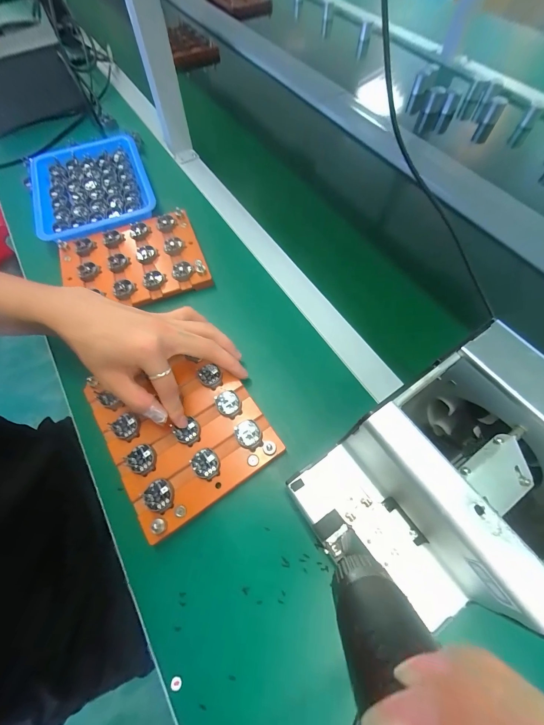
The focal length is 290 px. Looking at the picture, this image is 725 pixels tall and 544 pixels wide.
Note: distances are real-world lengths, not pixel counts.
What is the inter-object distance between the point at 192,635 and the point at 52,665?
203mm

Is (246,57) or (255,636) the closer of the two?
(255,636)

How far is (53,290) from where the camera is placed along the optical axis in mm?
283

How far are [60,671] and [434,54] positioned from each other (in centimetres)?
136.2

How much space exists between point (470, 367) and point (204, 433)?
24.1cm

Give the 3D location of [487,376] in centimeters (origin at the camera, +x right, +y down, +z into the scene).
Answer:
(13.7, 0.9, 18.6)

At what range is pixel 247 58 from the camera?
76.9cm

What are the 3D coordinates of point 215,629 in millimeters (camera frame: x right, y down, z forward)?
(-47, 224, 246)

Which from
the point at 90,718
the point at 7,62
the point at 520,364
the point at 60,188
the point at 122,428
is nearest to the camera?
the point at 520,364

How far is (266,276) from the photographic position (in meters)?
0.423

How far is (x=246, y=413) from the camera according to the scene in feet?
1.032

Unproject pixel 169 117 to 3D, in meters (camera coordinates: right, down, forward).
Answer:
(-0.174, -0.418, 0.499)

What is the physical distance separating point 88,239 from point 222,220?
198 millimetres

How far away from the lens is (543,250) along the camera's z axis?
0.479 meters

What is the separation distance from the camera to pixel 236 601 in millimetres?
255

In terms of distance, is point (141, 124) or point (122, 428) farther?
point (141, 124)

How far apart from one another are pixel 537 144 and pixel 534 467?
77.6 cm

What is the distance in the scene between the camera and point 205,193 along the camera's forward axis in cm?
49.6

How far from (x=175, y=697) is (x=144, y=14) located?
0.762 metres

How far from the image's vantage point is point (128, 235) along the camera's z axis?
0.430 m

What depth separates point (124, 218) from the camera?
439mm

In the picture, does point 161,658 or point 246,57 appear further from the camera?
point 246,57

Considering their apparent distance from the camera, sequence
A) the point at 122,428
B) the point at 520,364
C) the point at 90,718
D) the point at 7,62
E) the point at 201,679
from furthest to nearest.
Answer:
1. the point at 90,718
2. the point at 7,62
3. the point at 122,428
4. the point at 201,679
5. the point at 520,364
